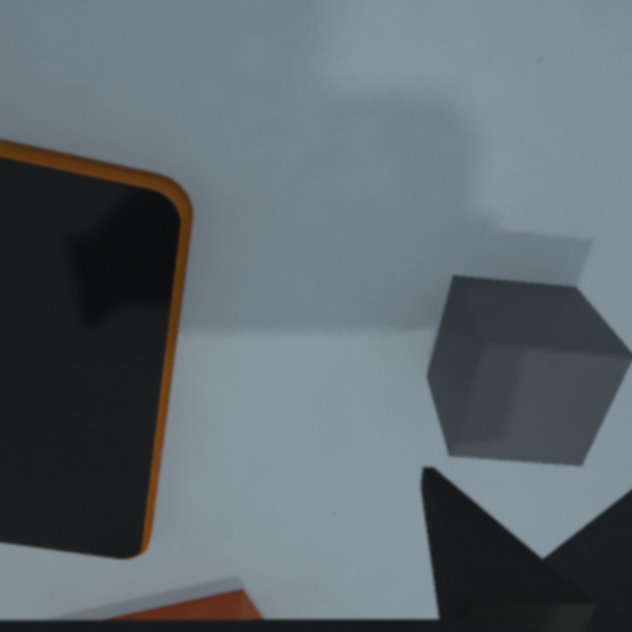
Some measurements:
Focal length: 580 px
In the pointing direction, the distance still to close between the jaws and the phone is 37 millimeters.
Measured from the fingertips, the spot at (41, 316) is 66 millimeters away.
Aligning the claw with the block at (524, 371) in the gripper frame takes 76 millimeters to the right and 25 millimeters up.
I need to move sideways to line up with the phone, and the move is 50 millimeters to the left.
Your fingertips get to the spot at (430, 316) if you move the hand 61 millimeters to the right, 18 millimeters up and 45 millimeters forward.
